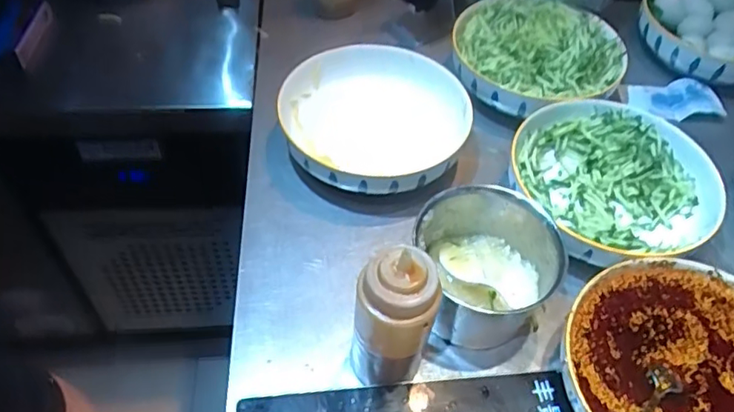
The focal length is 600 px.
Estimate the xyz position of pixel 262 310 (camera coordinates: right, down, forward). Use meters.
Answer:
(-0.106, 0.105, 0.605)

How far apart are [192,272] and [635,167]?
74.2 cm

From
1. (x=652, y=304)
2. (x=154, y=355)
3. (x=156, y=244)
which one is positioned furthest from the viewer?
(x=154, y=355)

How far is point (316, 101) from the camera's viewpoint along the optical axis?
793mm

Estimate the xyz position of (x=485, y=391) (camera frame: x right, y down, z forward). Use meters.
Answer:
(0.108, 0.169, 0.543)

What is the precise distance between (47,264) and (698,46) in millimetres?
1127

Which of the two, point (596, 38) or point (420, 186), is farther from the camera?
point (596, 38)

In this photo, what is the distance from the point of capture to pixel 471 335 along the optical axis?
581 mm

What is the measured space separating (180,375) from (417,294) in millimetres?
1169

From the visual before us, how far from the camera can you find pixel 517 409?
21.05 inches

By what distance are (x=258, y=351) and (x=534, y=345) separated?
27.7 centimetres

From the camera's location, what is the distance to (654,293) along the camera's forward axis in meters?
0.585

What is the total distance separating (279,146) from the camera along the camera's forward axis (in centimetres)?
77.5

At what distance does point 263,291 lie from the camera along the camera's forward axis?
618 millimetres

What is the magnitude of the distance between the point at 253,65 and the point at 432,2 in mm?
280

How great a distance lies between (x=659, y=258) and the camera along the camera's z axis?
597 mm

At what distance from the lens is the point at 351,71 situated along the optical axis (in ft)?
2.600

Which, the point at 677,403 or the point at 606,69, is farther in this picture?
the point at 606,69

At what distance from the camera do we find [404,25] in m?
0.915

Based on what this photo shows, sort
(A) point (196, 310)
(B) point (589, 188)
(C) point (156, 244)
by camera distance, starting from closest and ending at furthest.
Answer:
1. (B) point (589, 188)
2. (C) point (156, 244)
3. (A) point (196, 310)

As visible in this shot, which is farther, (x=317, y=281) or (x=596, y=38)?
(x=596, y=38)

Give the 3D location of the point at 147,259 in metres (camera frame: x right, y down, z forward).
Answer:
(-0.381, 0.093, 1.038)

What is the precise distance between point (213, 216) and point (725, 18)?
864mm
